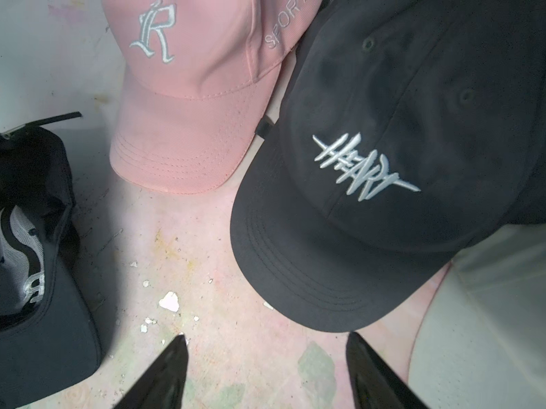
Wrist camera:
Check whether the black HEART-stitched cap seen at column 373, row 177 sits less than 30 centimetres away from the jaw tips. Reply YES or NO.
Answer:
YES
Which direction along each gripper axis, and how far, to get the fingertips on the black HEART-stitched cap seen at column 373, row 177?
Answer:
right by 7.5 centimetres, then up by 3.8 centimetres, then forward by 8.7 centimetres
